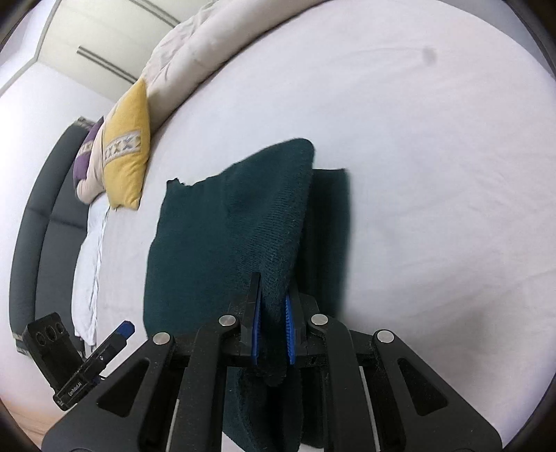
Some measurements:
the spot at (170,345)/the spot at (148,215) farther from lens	The spot at (148,215)
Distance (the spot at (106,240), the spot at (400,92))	1087 mm
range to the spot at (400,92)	133 mm
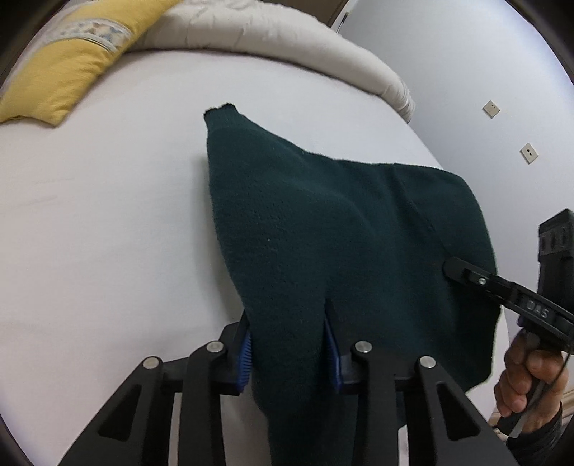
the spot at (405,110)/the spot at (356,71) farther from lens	The spot at (405,110)
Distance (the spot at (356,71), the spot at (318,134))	414 mm
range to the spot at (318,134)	299 mm
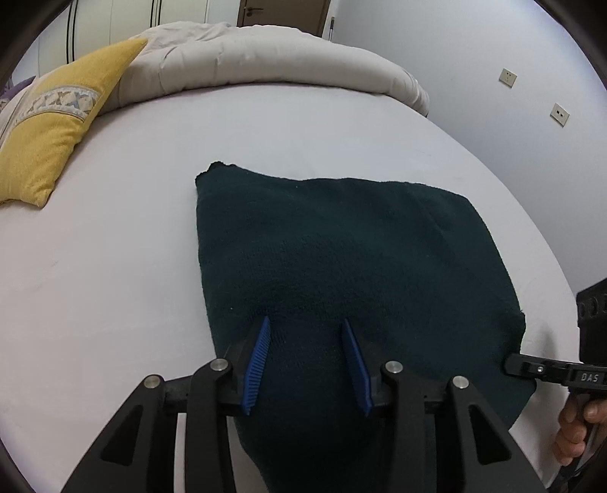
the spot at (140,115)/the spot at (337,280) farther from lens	The spot at (140,115)
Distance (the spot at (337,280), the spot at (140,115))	495 mm
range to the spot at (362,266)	145 mm
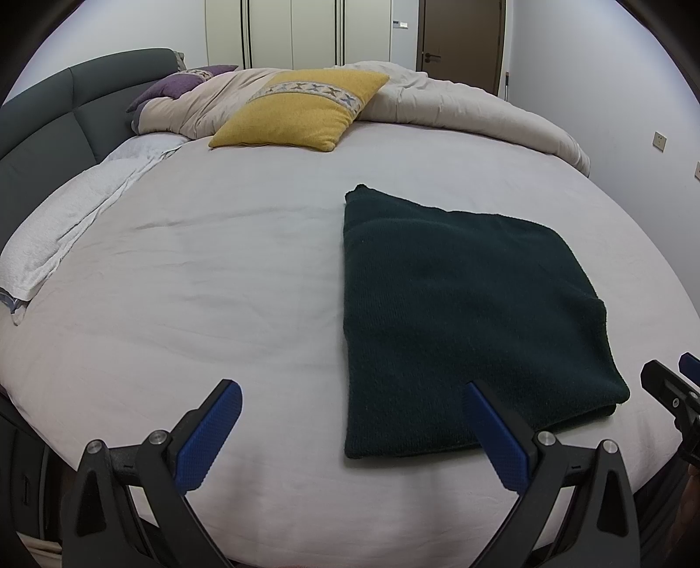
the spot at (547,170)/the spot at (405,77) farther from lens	The spot at (405,77)
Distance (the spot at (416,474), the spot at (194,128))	1164 mm
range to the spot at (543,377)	142 mm
